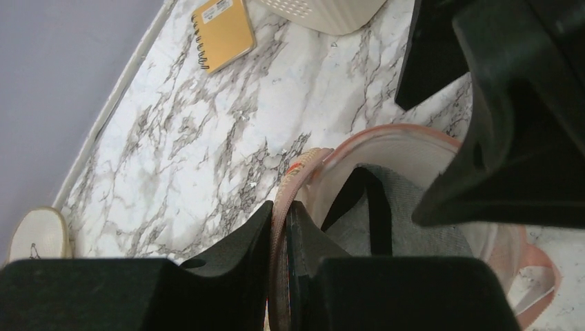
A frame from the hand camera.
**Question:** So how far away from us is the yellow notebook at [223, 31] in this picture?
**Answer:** 0.399 m

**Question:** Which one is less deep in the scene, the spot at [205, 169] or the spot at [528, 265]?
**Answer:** the spot at [528, 265]

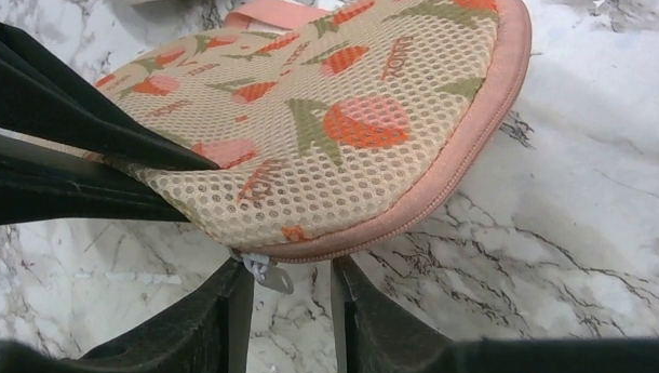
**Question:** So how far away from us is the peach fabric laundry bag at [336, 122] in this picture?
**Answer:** 0.137 m

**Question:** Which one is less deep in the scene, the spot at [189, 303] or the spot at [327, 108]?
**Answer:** the spot at [189, 303]

